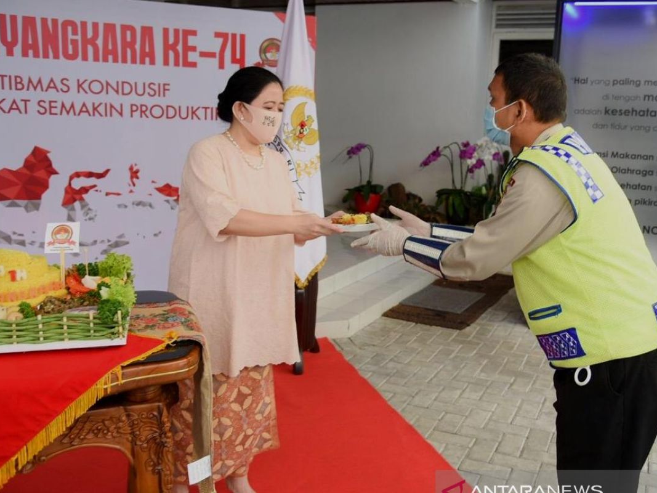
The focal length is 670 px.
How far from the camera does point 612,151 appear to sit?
4883mm

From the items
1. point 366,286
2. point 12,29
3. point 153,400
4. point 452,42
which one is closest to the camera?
point 153,400

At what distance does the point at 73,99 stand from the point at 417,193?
5.35m

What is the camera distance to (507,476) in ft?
9.57

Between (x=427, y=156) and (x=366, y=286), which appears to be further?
(x=427, y=156)

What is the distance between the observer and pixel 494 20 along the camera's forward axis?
8.07 meters

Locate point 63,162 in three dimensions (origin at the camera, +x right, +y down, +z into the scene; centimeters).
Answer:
(-145, -46, 367)

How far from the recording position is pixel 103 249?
384cm

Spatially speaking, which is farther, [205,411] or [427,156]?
[427,156]

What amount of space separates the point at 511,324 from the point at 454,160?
327cm

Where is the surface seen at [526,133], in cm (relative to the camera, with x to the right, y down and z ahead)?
(58, -33, 197)

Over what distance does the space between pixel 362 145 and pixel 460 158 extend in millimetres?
1201

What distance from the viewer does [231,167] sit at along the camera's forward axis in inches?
90.7

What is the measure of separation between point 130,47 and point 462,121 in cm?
507

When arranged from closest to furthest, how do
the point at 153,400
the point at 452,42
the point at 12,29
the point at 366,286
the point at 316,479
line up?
the point at 153,400 < the point at 316,479 < the point at 12,29 < the point at 366,286 < the point at 452,42

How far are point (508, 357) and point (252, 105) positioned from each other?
288 cm

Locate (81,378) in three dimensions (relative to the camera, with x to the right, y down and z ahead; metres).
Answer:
(-0.55, 0.29, 1.50)

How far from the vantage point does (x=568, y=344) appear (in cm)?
183

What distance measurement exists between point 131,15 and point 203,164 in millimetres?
1838

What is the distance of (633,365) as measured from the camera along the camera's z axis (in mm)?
1798

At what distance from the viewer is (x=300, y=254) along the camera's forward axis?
392 centimetres

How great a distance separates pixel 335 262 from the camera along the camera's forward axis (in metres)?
6.14
